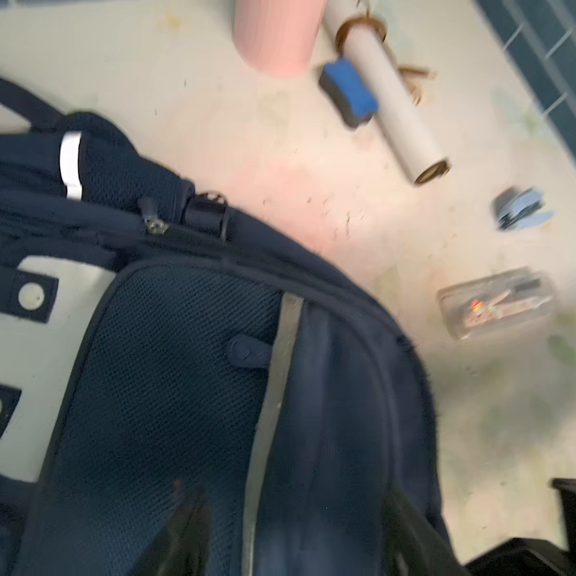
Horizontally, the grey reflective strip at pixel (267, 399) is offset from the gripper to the left.
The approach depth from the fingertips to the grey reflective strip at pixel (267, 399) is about 3 inches.
